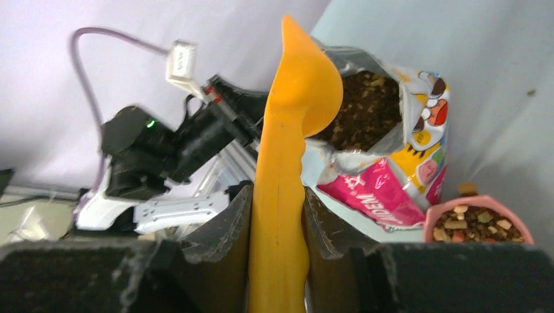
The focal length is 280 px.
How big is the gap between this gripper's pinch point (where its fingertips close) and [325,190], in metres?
0.254

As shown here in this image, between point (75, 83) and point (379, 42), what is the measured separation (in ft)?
2.191

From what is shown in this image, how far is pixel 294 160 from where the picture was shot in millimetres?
131

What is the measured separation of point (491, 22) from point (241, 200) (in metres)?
0.597

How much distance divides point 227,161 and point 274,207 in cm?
78.0

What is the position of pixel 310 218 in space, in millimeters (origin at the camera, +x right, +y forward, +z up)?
(11, 97, -21)

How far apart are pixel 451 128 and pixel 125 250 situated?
55.8cm

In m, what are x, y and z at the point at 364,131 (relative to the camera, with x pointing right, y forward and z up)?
(0.132, 0.436, 0.041)

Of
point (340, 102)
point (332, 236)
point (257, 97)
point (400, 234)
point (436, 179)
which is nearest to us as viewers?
point (332, 236)

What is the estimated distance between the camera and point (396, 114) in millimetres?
428

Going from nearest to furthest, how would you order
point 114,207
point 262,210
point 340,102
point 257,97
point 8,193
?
point 262,210
point 340,102
point 257,97
point 114,207
point 8,193

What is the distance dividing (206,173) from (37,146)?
432mm

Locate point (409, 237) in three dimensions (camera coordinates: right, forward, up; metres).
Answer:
(0.224, 0.482, -0.138)

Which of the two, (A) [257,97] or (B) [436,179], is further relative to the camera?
(B) [436,179]

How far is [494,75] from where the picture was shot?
46.5 cm

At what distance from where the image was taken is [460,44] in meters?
0.513

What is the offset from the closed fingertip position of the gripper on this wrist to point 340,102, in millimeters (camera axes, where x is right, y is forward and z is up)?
(40, 30, 52)

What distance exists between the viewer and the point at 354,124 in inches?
17.51

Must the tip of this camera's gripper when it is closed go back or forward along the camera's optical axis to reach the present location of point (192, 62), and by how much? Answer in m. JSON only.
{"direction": "forward", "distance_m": 0.173}

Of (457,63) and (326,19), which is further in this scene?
(326,19)

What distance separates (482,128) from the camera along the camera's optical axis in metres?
0.456

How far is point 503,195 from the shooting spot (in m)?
0.417

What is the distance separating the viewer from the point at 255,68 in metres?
0.799

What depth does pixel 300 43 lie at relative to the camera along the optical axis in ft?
0.554

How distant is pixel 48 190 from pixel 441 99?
2.769ft

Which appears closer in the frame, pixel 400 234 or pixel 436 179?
pixel 436 179

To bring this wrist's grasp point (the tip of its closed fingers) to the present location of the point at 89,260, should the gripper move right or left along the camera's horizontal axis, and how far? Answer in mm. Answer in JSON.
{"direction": "left", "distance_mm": 22}
